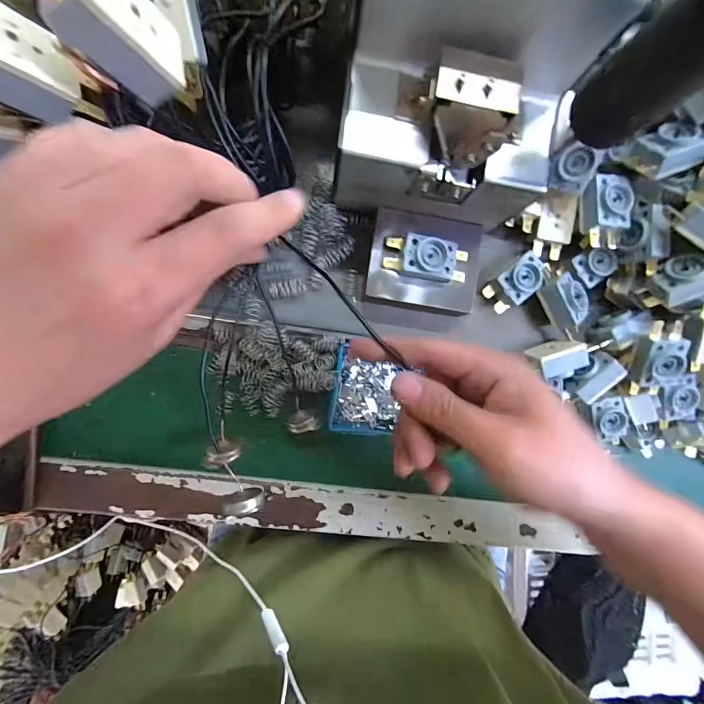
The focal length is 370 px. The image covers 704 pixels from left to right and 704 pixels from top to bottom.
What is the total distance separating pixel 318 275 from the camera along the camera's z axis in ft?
0.906

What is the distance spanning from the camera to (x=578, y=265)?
28.7 centimetres

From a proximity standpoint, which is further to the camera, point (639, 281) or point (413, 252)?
point (639, 281)

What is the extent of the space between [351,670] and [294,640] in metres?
0.042

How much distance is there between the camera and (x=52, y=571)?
0.586m

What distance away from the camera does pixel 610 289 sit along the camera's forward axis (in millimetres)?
294

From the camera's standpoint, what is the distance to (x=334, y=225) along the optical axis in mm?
273

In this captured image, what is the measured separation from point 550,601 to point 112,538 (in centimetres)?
71.2

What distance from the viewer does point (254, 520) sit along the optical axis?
305 millimetres

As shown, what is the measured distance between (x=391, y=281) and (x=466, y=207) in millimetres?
78

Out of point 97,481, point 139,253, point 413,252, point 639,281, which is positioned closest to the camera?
point 139,253

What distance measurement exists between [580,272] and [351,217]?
18.5 cm

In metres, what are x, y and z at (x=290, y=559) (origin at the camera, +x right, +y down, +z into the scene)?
(-0.053, 0.176, 0.311)

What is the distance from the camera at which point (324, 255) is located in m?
0.274

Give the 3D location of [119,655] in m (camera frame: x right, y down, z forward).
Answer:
(-0.141, 0.184, 0.222)

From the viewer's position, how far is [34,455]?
0.275m

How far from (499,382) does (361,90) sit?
177 millimetres

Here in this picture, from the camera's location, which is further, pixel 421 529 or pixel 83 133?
pixel 421 529

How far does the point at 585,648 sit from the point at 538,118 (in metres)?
0.633

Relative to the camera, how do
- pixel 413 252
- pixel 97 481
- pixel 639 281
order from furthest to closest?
pixel 97 481 > pixel 639 281 > pixel 413 252

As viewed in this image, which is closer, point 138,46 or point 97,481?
point 138,46

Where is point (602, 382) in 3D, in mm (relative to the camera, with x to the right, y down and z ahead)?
(194, 23, 284)

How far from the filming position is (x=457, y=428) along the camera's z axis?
17.6 centimetres
